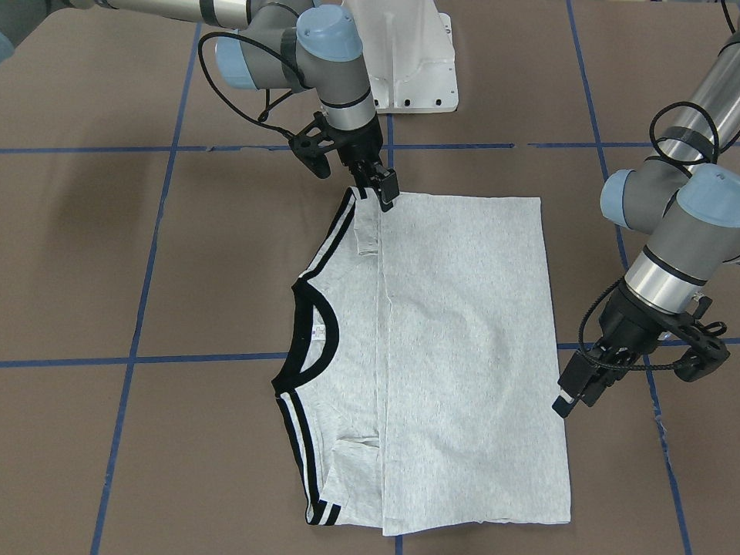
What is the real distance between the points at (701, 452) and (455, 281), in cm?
44.8
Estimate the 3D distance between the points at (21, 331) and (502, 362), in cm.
74.5
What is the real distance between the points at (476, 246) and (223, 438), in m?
0.496
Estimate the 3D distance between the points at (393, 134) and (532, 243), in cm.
34.0
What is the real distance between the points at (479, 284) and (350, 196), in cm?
27.5
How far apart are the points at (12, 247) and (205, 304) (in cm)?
34.5
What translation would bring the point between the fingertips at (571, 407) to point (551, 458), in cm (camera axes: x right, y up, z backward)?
-0.8, -9.2, -7.9
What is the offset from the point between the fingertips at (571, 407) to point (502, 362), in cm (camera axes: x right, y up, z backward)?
-6.9, 3.6, -13.9
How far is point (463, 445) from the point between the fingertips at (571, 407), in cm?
17.6
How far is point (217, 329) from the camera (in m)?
0.839
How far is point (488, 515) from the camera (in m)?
0.728
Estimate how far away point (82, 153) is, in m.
0.964
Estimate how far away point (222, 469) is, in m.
0.754
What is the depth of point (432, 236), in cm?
90.8
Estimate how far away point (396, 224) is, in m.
0.917
